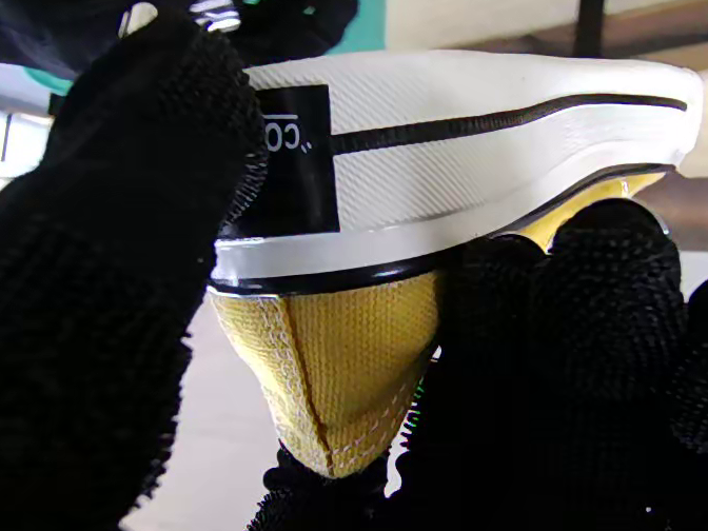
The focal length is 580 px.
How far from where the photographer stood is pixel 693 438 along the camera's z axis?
3.31 inches

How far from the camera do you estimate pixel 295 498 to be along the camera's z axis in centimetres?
11.5

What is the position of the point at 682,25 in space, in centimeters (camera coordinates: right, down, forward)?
(27.8, -20.3, 46.4)

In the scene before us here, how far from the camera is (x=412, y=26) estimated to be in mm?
632

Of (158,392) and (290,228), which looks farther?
(290,228)

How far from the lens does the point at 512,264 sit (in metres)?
0.10

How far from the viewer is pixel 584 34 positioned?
0.27m

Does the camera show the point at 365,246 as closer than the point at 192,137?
No

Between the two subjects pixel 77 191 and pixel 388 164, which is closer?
pixel 77 191

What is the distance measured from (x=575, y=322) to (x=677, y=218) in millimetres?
424

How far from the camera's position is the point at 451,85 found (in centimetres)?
11.0

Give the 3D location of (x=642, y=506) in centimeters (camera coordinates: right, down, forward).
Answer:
(4.8, 4.0, 9.1)

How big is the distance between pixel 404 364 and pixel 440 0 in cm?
53.4

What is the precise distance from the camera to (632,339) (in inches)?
3.31

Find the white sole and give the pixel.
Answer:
(482, 143)

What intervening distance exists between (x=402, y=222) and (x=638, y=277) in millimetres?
43

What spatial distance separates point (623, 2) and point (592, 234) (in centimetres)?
51.0

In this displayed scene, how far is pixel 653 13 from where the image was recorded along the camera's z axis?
1.584 feet
